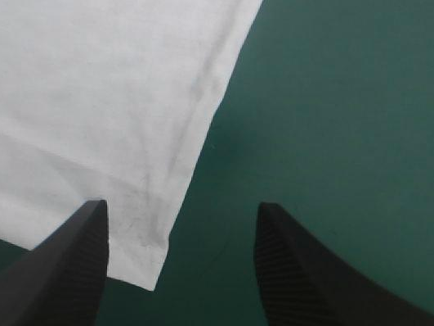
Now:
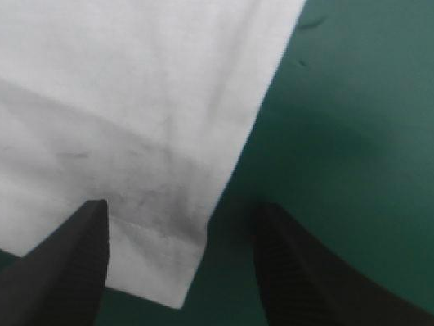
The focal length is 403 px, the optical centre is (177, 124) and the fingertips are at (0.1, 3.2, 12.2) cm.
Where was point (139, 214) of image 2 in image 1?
[129, 232]
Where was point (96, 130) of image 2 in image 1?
[107, 183]
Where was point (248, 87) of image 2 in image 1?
[189, 157]
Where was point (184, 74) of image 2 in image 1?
[156, 152]
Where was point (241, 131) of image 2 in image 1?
[186, 180]
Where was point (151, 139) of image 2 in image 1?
[138, 187]
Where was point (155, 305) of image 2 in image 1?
[138, 289]
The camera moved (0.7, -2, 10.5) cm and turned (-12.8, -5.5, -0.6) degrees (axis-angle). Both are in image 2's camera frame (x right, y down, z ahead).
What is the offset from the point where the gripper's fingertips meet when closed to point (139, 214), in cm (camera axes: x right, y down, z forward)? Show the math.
Same point in image 1: (129, 232)
Lens distortion: small
With the camera's turn undone = (129, 232) rotated by (12.8, 5.5, 0.6) degrees = (168, 139)
Disparity in y = 139 - 214 = -75 px
Pixels from centre = 139 - 124 = 15 px
Depth = (focal length · move down - pixels from centre · move ahead) / disparity = (403 · (-2) - 15 · 10.5) / (-75) = (-806 - 157.5) / (-75) = -963.5 / (-75) = 12.8 cm
Right of the camera = (x - centre x) · depth / focal length = (139 - 177) · 12.8 / 403 = -1.2 cm
Down from the camera = (y - centre y) · depth / focal length = (214 - 124) · 12.8 / 403 = 2.9 cm
From the fingertips = (right, down, depth) - fingertips = (-1.2, 2.9, 12.8) - (0.1, 3.2, 12.2) = (-1.3, -0.3, 0.6) cm
If I closed now, would that point be between the fingertips? maybe
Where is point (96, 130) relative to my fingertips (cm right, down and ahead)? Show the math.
Same point in image 1: (107, 183)
Lens distortion: small
With the camera's turn undone = (107, 183) rotated by (12.8, 5.5, 0.6) degrees = (147, 92)
Disparity in x = 147 - 96 = 51 px
Pixels from centre = 147 - 177 = -30 px
Depth = (focal length · move right - pixels from centre · move ahead) / disparity = (403 · 0.7 - (-30) · 10.5) / 51 = (282.1 - (-315)) / 51 = 597.1 / 51 = 11.7 cm
Right of the camera = (x - centre x) · depth / focal length = (96 - 177) · 11.7 / 403 = -2.4 cm
Down from the camera = (y - centre y) · depth / focal length = (130 - 124) · 11.7 / 403 = 0.2 cm
From the fingertips = (right, down, depth) - fingertips = (-2.4, 0.2, 11.7) - (0.1, 3.2, 12.2) = (-2.5, -3.0, -0.5) cm
If I closed now, would that point be between the fingertips? no
